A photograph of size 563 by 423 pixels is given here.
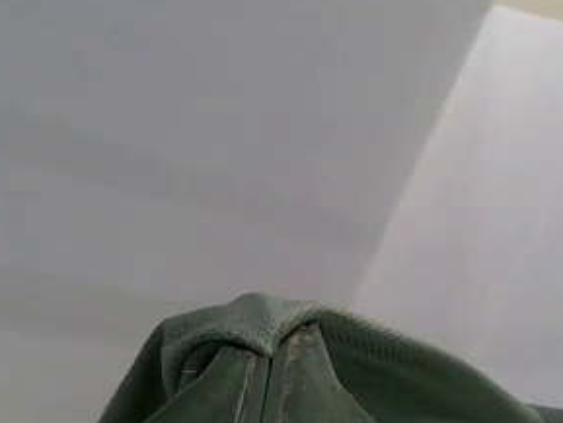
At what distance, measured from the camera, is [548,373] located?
98.1 cm

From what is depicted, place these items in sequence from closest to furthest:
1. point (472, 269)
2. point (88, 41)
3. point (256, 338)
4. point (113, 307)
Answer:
point (256, 338) → point (88, 41) → point (113, 307) → point (472, 269)

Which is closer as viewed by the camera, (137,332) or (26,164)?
(26,164)

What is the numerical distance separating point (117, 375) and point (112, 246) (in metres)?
0.193

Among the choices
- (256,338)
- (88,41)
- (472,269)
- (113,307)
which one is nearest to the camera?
(256,338)

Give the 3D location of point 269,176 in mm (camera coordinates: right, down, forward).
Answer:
(-15, -47, 1051)

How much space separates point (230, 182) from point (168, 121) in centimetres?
13.0

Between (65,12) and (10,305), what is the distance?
1.120 ft

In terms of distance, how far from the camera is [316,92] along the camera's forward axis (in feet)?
3.405

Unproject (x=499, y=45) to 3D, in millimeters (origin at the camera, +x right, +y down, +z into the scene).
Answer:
(326, -246, 1140)

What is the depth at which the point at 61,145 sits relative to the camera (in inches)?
34.05

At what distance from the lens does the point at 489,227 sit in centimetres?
109.1

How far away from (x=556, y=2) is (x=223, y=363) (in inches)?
54.71

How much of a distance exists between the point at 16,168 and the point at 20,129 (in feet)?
0.144

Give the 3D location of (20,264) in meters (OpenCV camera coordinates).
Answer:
(-0.301, 0.061, 0.889)

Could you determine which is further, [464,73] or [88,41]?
[464,73]

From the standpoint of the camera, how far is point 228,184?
1015 millimetres

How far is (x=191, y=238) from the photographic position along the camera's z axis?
1015 millimetres

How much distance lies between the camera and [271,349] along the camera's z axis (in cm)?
12.5

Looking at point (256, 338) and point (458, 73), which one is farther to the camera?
point (458, 73)

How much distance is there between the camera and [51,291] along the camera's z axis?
925 mm

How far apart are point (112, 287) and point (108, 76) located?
268 millimetres

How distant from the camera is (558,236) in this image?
1013 mm
